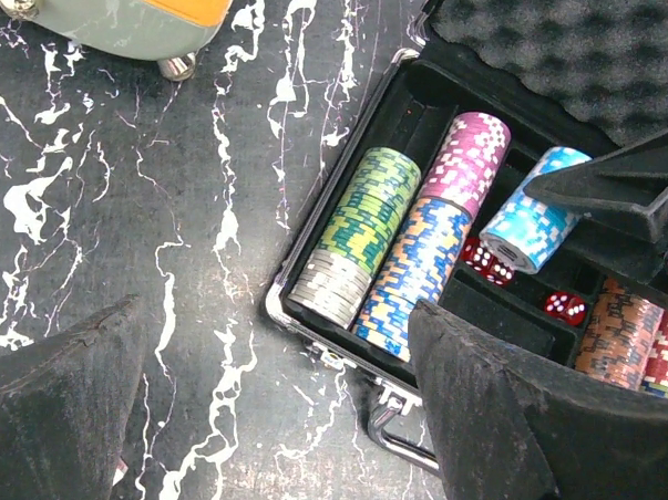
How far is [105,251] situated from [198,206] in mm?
65

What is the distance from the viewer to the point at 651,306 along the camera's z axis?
1.077 ft

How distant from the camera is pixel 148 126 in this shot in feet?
1.009

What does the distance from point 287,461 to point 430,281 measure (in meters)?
0.142

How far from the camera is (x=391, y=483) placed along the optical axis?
0.310 meters

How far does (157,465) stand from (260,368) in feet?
0.272

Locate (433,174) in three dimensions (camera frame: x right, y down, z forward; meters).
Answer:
(0.063, -0.049, 0.317)

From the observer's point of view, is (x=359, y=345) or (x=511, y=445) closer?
(x=511, y=445)

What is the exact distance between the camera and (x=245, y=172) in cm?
32.0

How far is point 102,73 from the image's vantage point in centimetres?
30.5

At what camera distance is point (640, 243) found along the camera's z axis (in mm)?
282

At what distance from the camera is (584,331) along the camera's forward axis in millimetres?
338

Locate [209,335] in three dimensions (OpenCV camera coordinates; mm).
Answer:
(-78, 54, 295)

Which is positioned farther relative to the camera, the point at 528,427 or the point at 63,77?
the point at 63,77

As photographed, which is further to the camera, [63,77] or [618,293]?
[618,293]

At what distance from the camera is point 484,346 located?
10.5cm

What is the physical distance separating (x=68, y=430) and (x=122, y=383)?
3.2 cm

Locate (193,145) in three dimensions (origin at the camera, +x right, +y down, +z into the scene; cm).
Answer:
(-9.5, -7.0, 31.4)

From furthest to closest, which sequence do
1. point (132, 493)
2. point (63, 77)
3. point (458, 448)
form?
1. point (63, 77)
2. point (132, 493)
3. point (458, 448)

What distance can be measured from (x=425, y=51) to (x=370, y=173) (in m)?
0.100

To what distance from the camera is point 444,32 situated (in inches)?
12.81

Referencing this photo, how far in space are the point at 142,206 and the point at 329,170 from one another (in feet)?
0.422

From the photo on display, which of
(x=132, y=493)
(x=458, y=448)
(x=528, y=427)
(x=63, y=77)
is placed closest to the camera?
(x=528, y=427)
